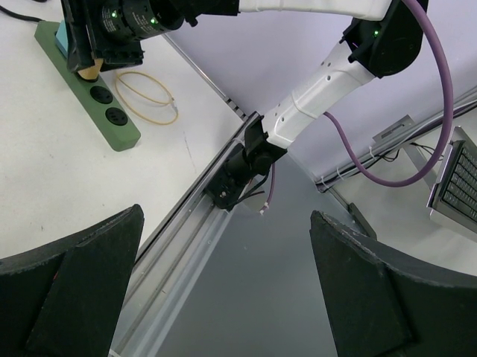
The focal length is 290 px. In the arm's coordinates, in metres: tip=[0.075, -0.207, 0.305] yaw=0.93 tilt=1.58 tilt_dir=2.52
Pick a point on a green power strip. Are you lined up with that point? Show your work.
Green power strip: pixel (121, 135)
Spot straight below the gripper: (64, 326)
Error right in the picture ≈ -0.025 m (as if seen from straight overhead; perspective puts the point's pixel right of the landing spot)
Error up in the picture ≈ 0.277 m
Picture right, in the arm's axes = (cos(yaw), sin(yaw)) = (cos(0.93), sin(0.93)) = (0.598, 0.802)
Picture up, in the arm's axes = (-sin(yaw), cos(yaw)) = (-0.802, 0.598)
Move = error right × picture right + error up × picture up = -0.025 × (0.598, 0.802) + 0.277 × (-0.802, 0.598) = (-0.237, 0.146) m
Target = tip + move = (0.075, -0.207) + (-0.237, 0.146) = (-0.162, -0.061) m
Distance to move = √((-0.237)² + 0.146²) = 0.278 m
Lined up (within 0.02 m)? 0.278 ≥ 0.02, so no
